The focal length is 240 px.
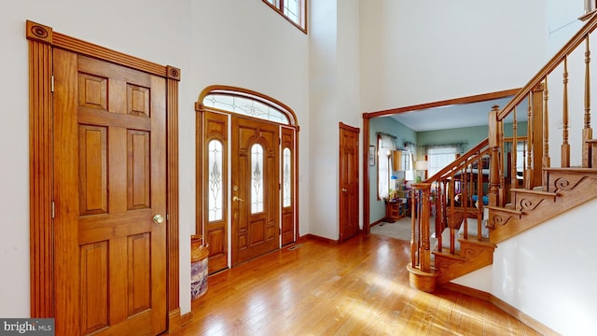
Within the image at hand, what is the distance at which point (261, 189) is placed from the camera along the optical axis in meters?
3.79

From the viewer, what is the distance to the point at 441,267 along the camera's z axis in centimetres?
272

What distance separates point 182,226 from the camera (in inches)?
81.9

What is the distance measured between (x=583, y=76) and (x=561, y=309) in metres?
2.74

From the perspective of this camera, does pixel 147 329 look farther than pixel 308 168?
No

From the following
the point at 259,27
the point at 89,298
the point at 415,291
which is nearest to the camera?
the point at 89,298

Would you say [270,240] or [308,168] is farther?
[308,168]

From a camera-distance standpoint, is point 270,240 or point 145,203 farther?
point 270,240

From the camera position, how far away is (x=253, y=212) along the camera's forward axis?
366 cm

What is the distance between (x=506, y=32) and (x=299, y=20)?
3375 millimetres

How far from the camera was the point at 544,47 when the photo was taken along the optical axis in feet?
10.8

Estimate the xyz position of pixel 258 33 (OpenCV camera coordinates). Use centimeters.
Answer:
(-62, -210, 372)

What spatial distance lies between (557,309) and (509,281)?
384 mm

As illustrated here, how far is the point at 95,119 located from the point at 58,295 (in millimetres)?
1129

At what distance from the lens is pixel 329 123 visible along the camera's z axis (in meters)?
4.44

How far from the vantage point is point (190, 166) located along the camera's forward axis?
215 cm

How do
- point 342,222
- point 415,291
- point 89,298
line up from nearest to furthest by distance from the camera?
point 89,298 → point 415,291 → point 342,222

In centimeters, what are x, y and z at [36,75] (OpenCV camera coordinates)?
(-153, -54, 140)

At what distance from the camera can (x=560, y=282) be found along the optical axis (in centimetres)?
185

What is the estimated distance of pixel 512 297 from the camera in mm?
2209

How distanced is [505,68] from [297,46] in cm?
332

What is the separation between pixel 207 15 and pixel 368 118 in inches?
134

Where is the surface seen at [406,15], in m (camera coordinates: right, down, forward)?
(2.00, -2.83, 4.44)
